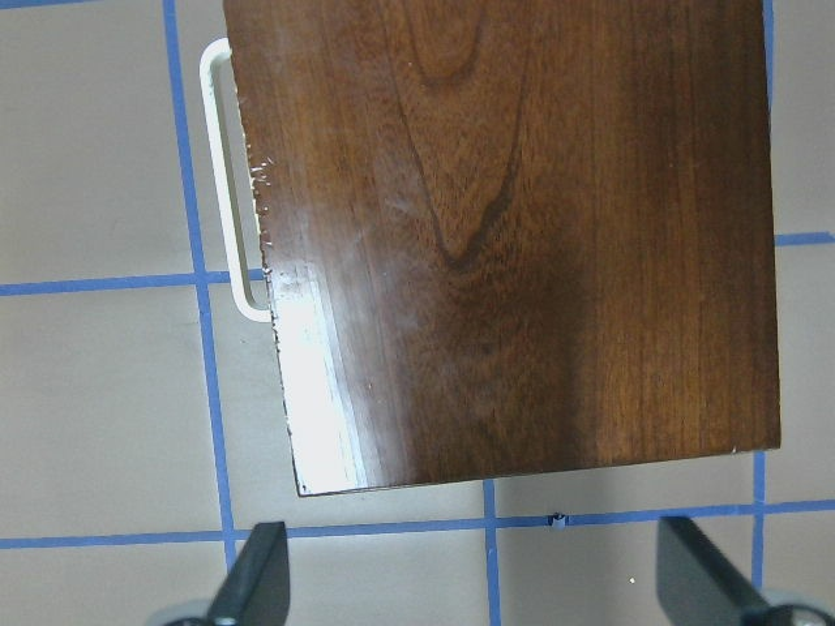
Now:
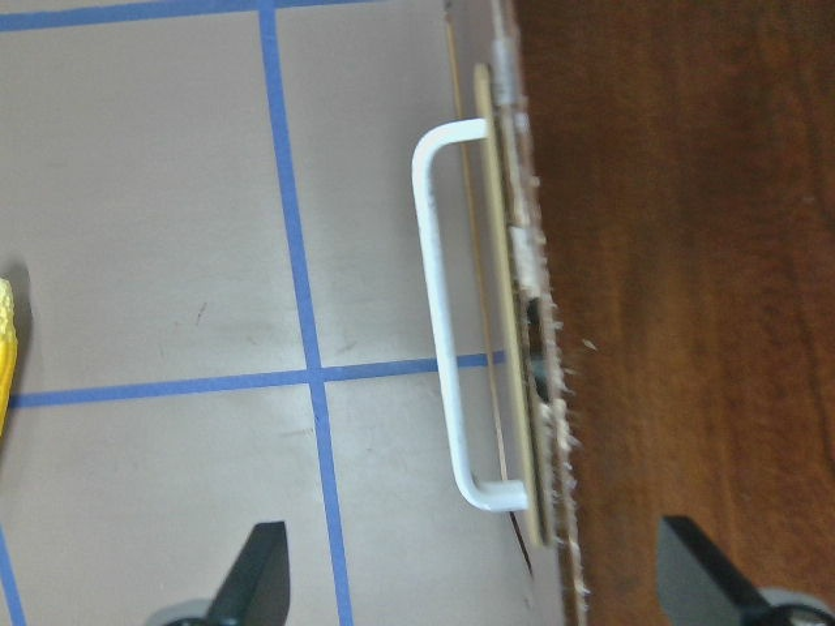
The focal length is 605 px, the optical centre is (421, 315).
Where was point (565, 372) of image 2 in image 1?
[256, 180]
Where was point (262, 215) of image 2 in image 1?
[162, 149]
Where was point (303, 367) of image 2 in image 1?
[191, 270]
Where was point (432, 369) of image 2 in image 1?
hidden
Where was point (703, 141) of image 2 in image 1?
[334, 28]
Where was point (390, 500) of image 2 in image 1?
[260, 384]
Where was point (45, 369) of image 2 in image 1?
out of view
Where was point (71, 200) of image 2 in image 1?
[22, 136]
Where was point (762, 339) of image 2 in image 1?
[385, 160]
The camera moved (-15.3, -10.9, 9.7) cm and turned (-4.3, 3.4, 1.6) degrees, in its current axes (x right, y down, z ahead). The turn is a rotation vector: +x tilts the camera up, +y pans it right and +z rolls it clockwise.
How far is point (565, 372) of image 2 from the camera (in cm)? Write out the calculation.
Match in image 1: (256, 180)
Lens distortion: small
Without the rotation = (256, 180) rotated by (4.3, -3.4, -1.6) degrees = (208, 134)
Shift in x = 208 - 565 = -357 px
Pixels from centre = 208 - 421 = -213 px
Depth = (focal length * move right - pixels from centre * move ahead) / shift = (605 * (-15.3) - (-213) * 9.7) / (-357) = (-9256.5 - (-2066.1)) / (-357) = -7190.4 / (-357) = 20.1 cm
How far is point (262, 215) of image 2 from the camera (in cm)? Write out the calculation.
Match in image 1: (162, 149)
Lens distortion: small
Without the rotation = (162, 149) rotated by (4.3, -3.4, -1.6) degrees = (106, 102)
Shift in x = 106 - 262 = -156 px
Pixels from centre = 106 - 421 = -315 px
Depth = (focal length * move right - pixels from centre * move ahead) / shift = (605 * (-15.3) - (-315) * 9.7) / (-156) = (-9256.5 - (-3055.5)) / (-156) = -6201 / (-156) = 39.8 cm
